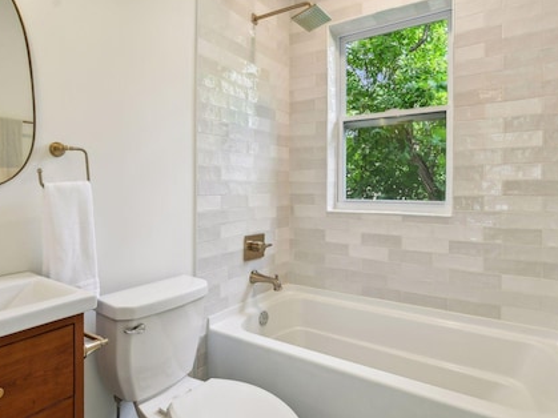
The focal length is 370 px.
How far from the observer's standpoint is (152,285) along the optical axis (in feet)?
5.33

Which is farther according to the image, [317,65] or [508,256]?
[317,65]

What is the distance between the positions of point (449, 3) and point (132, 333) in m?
2.41

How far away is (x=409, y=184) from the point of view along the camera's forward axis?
2.45 meters

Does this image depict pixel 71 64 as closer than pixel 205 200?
Yes

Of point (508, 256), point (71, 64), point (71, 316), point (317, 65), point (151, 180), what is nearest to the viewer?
point (71, 316)

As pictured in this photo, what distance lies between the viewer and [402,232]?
231 cm

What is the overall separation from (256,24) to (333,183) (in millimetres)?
1160

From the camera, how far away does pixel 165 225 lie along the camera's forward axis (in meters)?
1.82

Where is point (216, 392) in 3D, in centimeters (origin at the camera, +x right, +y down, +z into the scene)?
(-25, 72, 150)

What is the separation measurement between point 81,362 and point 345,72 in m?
2.39

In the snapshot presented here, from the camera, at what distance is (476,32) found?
208 centimetres

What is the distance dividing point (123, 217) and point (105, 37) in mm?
773

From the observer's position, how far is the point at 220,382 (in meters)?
1.57

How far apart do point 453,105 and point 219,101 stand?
133cm

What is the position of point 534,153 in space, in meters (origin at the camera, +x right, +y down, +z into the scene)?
(1.28, -0.28, 1.96)

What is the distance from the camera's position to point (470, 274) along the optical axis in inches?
84.5

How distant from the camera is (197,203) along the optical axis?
6.48 ft

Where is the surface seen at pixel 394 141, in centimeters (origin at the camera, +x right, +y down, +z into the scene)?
(75, -45, 250)

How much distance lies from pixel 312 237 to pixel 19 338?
6.40 ft

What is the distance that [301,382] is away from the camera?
67.2 inches

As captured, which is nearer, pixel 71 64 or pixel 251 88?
pixel 71 64

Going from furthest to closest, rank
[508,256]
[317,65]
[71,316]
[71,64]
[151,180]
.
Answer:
[317,65] → [508,256] → [151,180] → [71,64] → [71,316]
